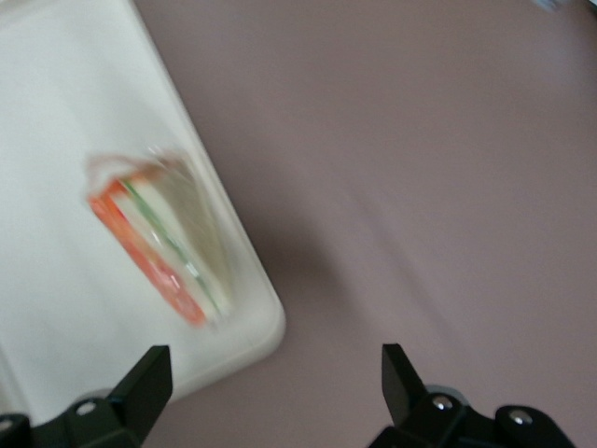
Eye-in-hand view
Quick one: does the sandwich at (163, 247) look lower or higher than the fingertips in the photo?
Higher.
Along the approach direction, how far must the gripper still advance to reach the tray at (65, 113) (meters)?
0.184 m.
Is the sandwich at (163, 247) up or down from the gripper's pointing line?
Up.
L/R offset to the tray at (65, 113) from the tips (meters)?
0.206 m left.
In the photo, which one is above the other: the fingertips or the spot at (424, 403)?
The fingertips.
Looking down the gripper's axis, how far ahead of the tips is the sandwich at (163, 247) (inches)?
3.4 in.
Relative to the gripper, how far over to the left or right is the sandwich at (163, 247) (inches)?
3.3 in left.
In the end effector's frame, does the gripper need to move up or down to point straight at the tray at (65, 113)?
Up.
